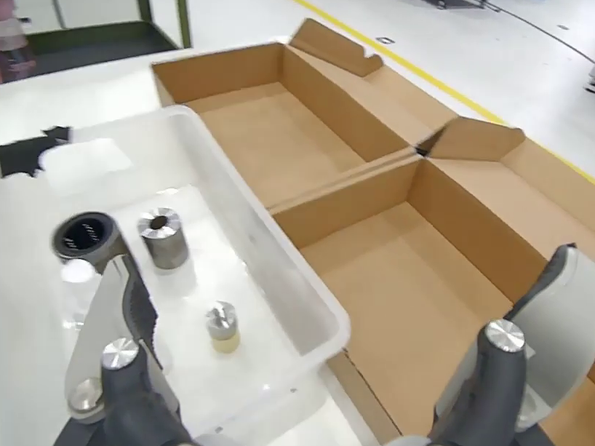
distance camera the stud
about 277 millimeters
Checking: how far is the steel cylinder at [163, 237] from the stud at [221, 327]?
about 104 millimeters
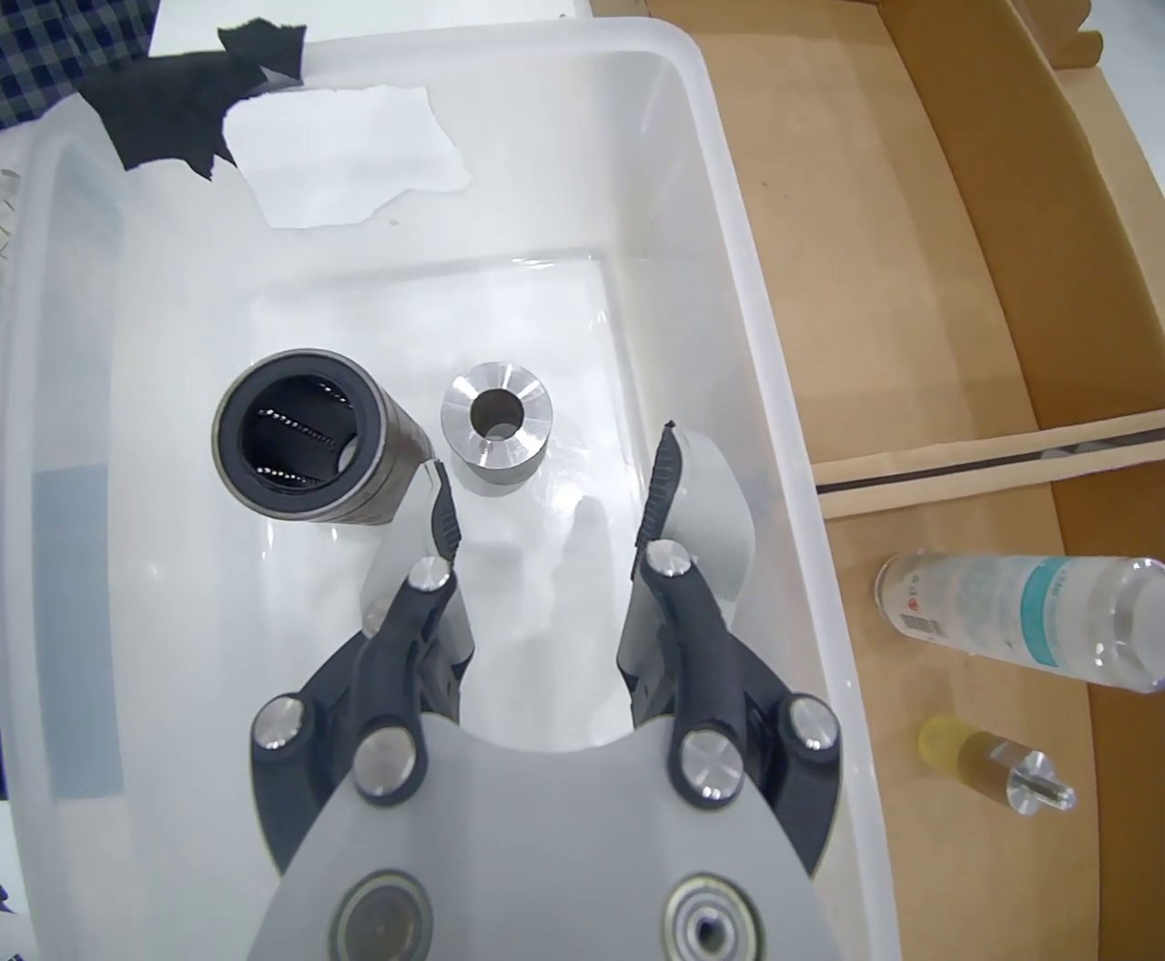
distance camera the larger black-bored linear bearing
about 149 millimeters
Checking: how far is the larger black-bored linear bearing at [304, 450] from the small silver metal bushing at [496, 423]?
about 66 millimeters
